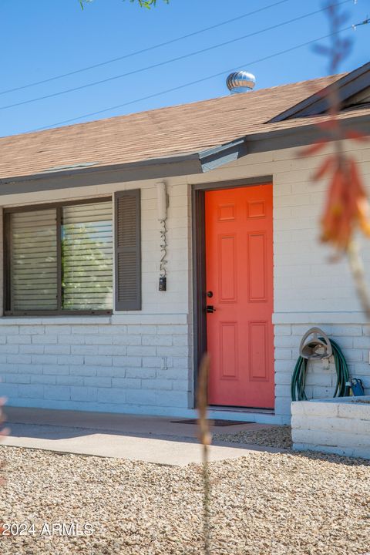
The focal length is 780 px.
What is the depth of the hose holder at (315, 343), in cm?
714.1
